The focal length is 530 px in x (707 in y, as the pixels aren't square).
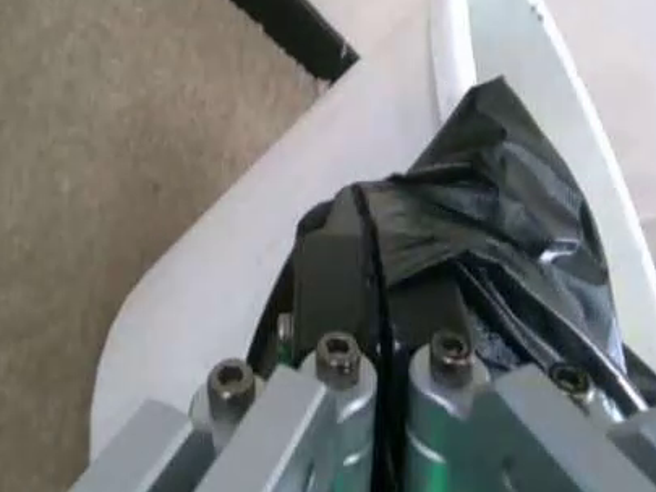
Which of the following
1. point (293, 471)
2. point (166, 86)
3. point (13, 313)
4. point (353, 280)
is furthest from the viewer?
point (166, 86)

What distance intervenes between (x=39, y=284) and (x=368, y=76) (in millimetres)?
230

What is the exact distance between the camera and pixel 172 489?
74mm

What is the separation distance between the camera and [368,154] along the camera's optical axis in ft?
0.567

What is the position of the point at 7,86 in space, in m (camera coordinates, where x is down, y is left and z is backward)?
(-0.075, 0.202, -0.318)

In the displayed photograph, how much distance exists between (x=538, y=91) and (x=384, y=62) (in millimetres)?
157

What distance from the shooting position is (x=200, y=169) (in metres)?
0.420

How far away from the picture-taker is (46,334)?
303 mm

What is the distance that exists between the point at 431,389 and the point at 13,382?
0.908 feet

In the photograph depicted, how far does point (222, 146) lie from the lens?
1.464ft

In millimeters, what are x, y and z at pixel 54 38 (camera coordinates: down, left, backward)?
(-108, 190, -352)

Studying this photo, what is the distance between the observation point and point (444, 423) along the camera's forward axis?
87 mm

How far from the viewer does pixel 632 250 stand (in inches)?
12.61

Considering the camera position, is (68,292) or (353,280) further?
(68,292)

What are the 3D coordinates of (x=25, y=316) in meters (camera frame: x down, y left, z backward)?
(0.030, 0.175, -0.297)

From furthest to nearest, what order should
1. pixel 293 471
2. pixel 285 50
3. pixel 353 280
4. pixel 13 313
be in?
pixel 285 50
pixel 13 313
pixel 353 280
pixel 293 471

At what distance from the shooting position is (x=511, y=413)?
0.075 metres

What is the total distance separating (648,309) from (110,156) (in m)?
0.354

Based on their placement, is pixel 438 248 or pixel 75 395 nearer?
pixel 438 248

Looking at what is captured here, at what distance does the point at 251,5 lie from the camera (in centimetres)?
51.6

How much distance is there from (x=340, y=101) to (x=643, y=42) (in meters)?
0.555

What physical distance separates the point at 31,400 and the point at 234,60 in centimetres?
28.8

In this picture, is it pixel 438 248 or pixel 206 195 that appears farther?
pixel 206 195
